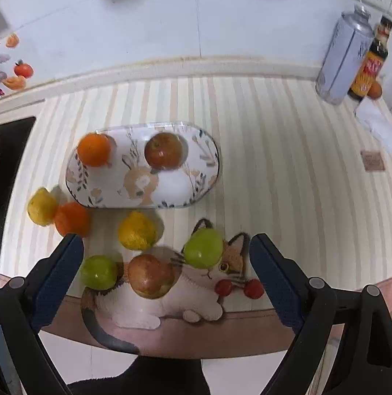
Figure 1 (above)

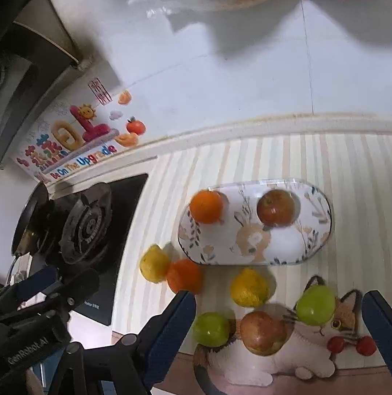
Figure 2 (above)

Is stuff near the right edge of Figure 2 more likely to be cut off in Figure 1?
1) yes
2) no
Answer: 2
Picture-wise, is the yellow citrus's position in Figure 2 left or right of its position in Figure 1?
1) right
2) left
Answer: 1
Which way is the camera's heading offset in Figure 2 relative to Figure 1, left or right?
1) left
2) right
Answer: 1
